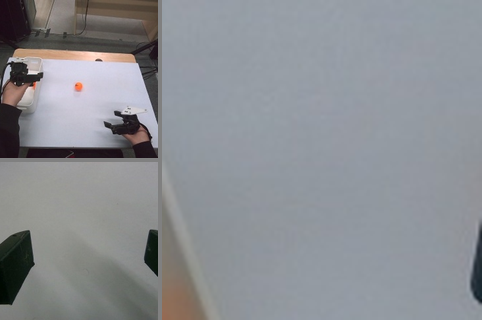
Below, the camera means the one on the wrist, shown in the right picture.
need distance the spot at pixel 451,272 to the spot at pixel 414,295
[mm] 21 millimetres.
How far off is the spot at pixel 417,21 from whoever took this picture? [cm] 35.1 centimetres.
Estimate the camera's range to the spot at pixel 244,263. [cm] 24.4 centimetres.
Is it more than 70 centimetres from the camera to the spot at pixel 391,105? No.
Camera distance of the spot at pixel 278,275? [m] 0.246 metres.
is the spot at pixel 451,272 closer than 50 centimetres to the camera Yes.
